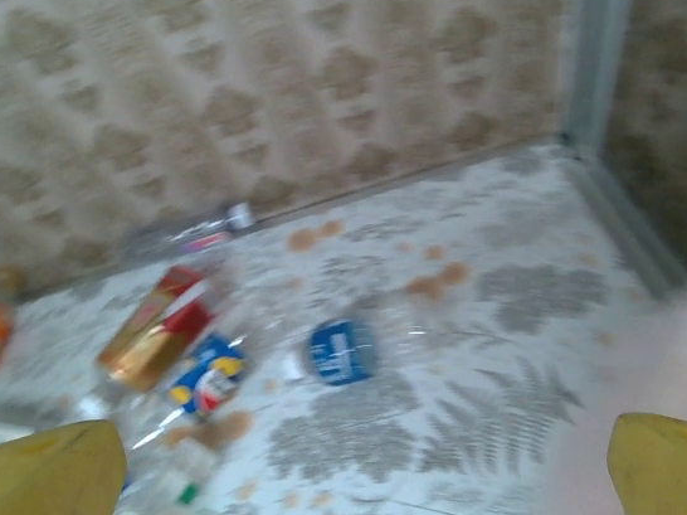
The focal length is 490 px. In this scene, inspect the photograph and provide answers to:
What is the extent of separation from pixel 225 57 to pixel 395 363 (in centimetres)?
37.2

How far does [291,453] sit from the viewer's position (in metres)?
0.47

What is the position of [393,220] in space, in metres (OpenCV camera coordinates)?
(0.064, -0.046, 0.624)

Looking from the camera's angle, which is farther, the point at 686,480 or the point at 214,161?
the point at 214,161

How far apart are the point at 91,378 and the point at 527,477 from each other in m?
0.49

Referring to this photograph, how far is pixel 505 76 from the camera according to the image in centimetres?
59.9

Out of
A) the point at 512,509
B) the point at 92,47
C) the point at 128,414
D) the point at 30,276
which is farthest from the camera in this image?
the point at 30,276

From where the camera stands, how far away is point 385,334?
0.53 meters

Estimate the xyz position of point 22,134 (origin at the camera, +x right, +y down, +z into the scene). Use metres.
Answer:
(-0.362, -0.139, 0.558)

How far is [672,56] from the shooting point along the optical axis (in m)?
0.45

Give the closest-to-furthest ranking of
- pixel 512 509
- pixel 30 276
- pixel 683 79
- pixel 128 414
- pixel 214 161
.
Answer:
1. pixel 512 509
2. pixel 683 79
3. pixel 128 414
4. pixel 214 161
5. pixel 30 276

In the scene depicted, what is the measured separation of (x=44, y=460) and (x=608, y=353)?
1.589ft

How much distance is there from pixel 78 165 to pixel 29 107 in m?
0.08

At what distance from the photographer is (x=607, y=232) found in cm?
53.3

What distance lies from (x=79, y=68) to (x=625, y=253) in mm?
608

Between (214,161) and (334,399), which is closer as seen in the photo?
(334,399)

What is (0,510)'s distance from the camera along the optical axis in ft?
0.21

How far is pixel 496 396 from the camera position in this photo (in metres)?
0.46

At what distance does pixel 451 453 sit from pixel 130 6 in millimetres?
519

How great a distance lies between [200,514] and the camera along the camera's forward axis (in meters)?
0.46

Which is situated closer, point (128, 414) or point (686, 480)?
point (686, 480)

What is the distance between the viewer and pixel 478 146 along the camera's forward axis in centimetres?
67.6

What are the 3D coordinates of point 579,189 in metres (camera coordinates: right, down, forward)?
(0.285, -0.082, 0.580)
